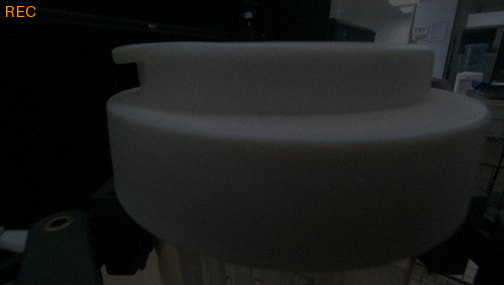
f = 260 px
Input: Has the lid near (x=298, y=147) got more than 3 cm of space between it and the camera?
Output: Yep.
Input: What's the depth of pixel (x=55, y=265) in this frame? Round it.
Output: 6 cm.
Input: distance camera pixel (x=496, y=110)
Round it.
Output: 117 cm.
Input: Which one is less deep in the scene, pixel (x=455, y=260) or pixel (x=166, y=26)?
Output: Pixel (x=455, y=260).
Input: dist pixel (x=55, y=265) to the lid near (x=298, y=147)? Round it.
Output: 6 cm.
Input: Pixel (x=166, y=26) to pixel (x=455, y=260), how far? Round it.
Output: 114 cm.
